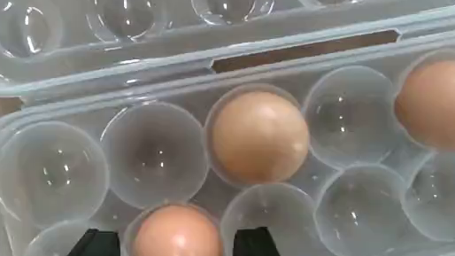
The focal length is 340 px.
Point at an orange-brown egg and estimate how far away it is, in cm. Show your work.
Position in the image: (439, 98)
Edges: (438, 62), (438, 148)
Span in the image = 148 - 62 = 86 px
Actual span ≈ 4.0 cm
Distance from the camera = focal length * actual span / span in the image = 340 * 4.0 / 86 = 15.8 cm
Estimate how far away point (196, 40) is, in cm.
15.6
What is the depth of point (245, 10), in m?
0.158
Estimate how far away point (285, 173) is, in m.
0.149
